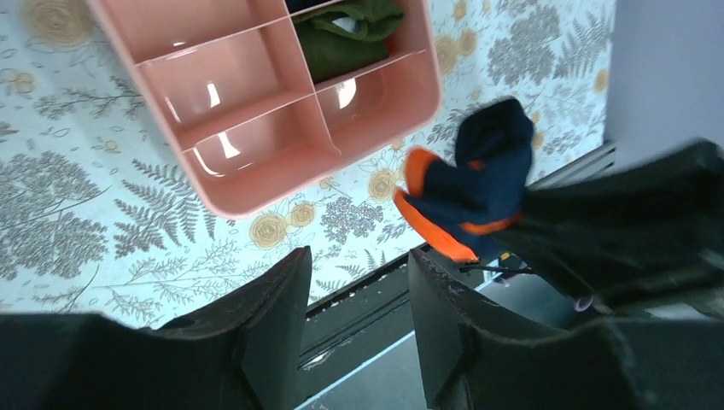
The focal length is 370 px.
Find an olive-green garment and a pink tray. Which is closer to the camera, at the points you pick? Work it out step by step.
Olive-green garment: at (340, 50), depth ~ 31.8 cm
Pink tray: at (265, 130), depth ~ 35.7 cm
Compare the depths: 31.8 < 35.7
Closer: olive-green garment
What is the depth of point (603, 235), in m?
0.199
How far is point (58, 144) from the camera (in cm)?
28.0
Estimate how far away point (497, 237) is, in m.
0.246
